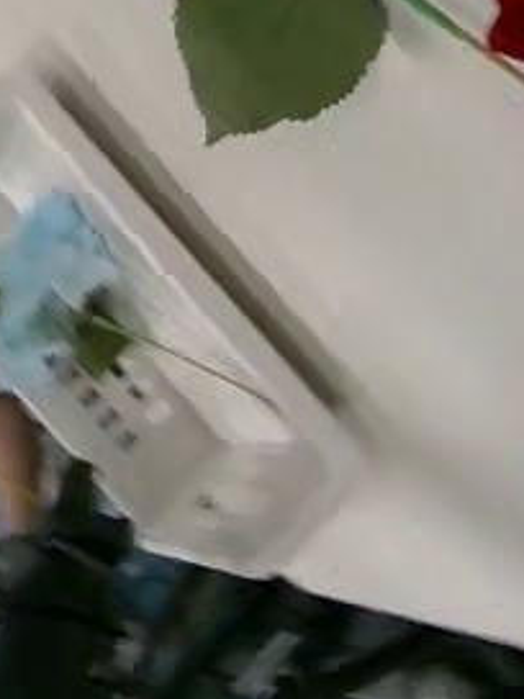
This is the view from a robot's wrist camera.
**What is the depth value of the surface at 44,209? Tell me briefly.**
Approximately 0.739 meters.

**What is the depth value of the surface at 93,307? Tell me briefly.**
Approximately 0.841 meters.

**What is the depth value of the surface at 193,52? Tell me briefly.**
Approximately 0.397 meters.

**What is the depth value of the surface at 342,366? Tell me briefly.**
Approximately 0.663 meters.

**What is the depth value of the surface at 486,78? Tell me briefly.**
Approximately 0.399 meters.

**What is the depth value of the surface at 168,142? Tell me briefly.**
Approximately 0.614 meters.

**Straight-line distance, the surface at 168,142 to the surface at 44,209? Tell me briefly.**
About 0.165 meters, straight-line.

